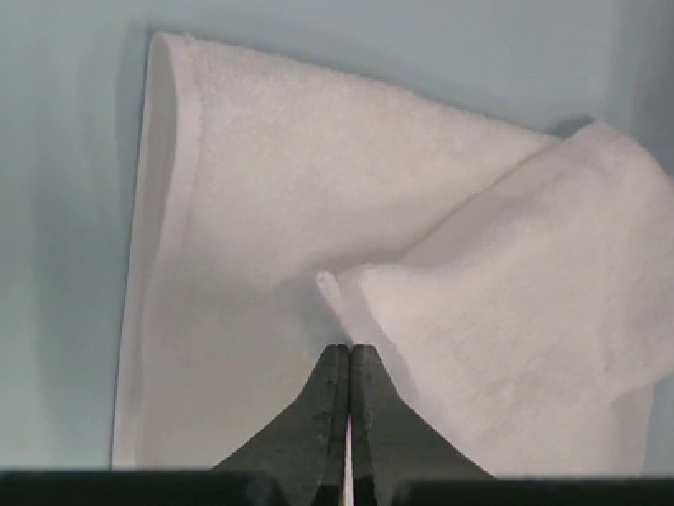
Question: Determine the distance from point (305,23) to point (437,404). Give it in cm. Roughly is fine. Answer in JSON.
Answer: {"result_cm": 18}

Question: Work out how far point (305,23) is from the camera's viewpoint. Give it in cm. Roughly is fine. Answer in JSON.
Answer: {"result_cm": 25}

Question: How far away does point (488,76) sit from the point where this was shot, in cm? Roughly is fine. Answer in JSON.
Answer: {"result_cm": 31}

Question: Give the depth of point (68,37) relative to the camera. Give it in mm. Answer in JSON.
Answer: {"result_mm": 203}

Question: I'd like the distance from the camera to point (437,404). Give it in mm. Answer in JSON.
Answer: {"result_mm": 297}

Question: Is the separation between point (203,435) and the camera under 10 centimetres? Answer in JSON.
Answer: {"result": false}

